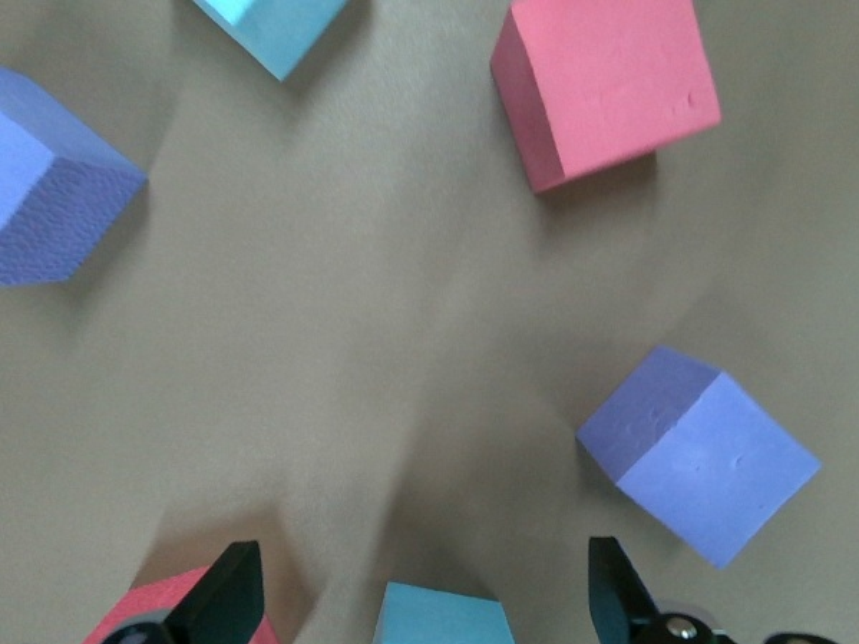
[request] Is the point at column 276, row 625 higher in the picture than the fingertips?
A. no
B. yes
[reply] A
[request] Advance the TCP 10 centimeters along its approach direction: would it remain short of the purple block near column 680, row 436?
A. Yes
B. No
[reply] B
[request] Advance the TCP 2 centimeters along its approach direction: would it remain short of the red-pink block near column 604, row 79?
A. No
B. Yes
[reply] B
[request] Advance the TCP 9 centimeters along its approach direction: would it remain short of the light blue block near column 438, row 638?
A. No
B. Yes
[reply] A
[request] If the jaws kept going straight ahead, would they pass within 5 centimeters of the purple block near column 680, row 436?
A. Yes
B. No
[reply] B
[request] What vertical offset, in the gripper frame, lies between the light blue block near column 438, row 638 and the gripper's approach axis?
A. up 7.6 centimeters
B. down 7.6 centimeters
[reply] B
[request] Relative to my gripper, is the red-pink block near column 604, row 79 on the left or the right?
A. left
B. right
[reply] B
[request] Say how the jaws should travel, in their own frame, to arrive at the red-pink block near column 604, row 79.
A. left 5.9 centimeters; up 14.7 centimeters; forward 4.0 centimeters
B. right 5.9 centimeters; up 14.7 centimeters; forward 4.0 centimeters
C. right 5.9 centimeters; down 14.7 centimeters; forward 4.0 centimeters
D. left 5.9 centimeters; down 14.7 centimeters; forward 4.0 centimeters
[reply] B
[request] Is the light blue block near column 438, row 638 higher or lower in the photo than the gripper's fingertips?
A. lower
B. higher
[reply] A
